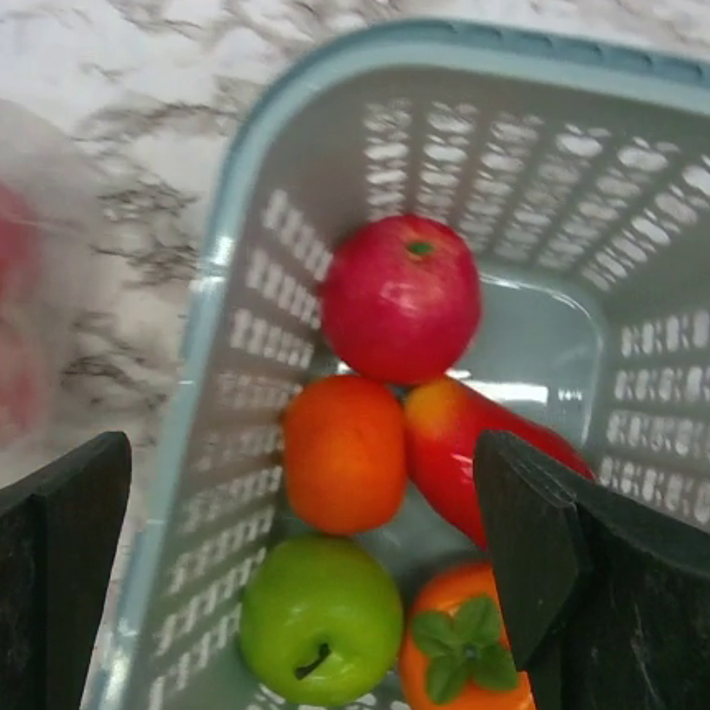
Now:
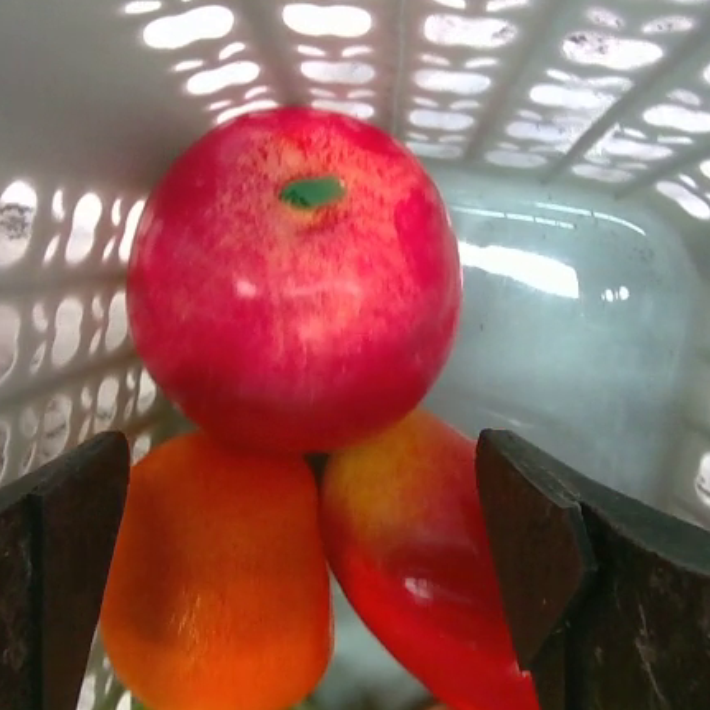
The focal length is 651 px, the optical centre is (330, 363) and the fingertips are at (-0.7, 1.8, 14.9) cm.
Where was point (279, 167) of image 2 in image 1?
[406, 236]
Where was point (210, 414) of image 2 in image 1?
[357, 349]
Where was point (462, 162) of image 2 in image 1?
[484, 254]
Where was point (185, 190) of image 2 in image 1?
[363, 243]
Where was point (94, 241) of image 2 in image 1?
[314, 265]
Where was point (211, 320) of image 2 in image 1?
[369, 298]
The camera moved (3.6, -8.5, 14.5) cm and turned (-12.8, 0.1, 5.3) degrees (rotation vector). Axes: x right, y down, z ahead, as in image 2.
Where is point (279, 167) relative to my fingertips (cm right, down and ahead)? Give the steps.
Match in image 1: (406, 236)
Lens distortion: small
With the camera's turn undone = (406, 236) rotated by (12.8, -0.1, -5.3) degrees = (390, 68)
Parallax in x = 390 − 279 = 111 px
Pixels from centre = 390 − 330 = 60 px
Depth = (focal length × move right − pixels from centre × move ahead) ÷ parallax = (651 × 3.6 − 60 × 14.5) ÷ 111 = (2343.6 − 870) ÷ 111 = 1473.6 ÷ 111 = 13.3 cm
Right of the camera = (x − centre x) × depth ÷ focal length = (279 − 330) × 13.3 ÷ 651 = -1.0 cm
Down from the camera = (y − centre y) × depth ÷ focal length = (167 − 363) × 13.3 ÷ 651 = -4.0 cm
Offset = (right, down, depth) − fingertips = (-1.0, -4.0, 13.3) − (-0.7, 1.8, 14.9) = (-0.3, -5.8, -1.6) cm
Would closing now pinch that exact spot? no
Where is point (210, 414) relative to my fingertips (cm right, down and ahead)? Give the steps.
Match in image 1: (357, 349)
Lens distortion: small
With the camera's turn undone = (357, 349) rotated by (12.8, -0.1, -5.3) degrees = (348, 198)
Parallax in y = 198 − 414 = -216 px
Pixels from centre = 198 − 363 = -165 px
Depth = (focal length × move down − pixels from centre × move ahead) ÷ parallax = (651 × (-8.5) − (-165) × 14.5) ÷ (-216) = (-5533.5 − (-2392.5)) ÷ (-216) = -3141 ÷ (-216) = 14.5 cm
Right of the camera = (x − centre x) × depth ÷ focal length = (210 − 330) × 14.5 ÷ 651 = -2.7 cm
Down from the camera = (y − centre y) × depth ÷ focal length = (414 − 363) × 14.5 ÷ 651 = 1.1 cm
Offset = (right, down, depth) − fingertips = (-2.7, 1.1, 14.5) − (-0.7, 1.8, 14.9) = (-2.0, -0.7, -0.4) cm
Would closing now pinch that exact spot? maybe
